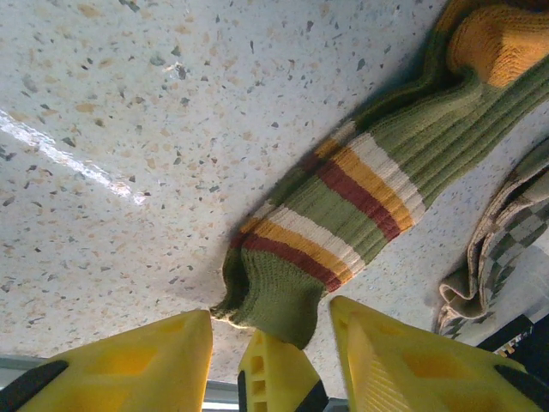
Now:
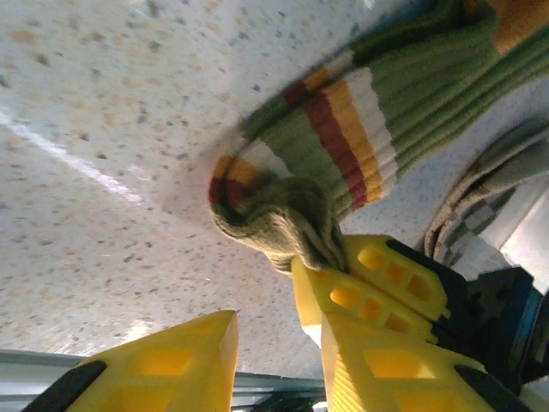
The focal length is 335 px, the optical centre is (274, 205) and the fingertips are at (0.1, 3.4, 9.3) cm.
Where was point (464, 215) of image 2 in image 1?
[507, 226]
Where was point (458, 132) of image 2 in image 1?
[481, 155]
